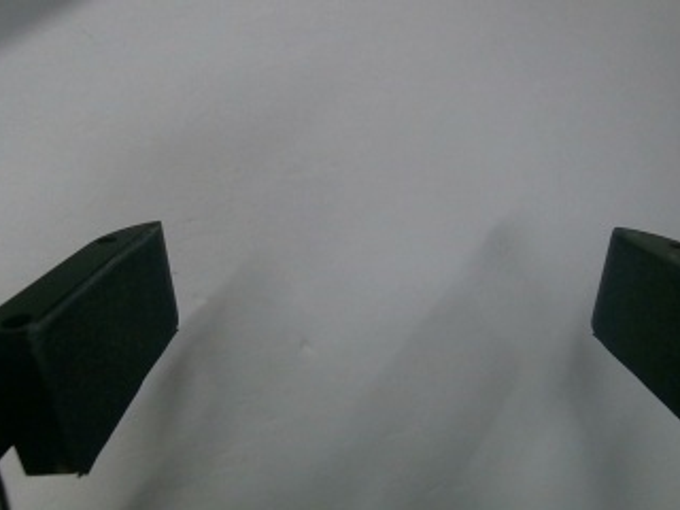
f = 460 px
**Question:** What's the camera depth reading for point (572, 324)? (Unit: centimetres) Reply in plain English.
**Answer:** About 11.7cm from the camera.

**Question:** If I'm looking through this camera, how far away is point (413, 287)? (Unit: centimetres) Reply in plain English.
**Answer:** Close to 11.9cm.

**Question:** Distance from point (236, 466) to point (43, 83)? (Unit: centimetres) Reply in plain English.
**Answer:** Best guess: 12.5cm.

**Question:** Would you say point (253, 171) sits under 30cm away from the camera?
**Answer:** Yes

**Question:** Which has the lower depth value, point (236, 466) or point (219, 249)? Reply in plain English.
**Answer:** Point (236, 466) is closer.

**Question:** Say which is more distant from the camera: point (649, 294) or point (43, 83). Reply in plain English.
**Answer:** That would be point (43, 83).

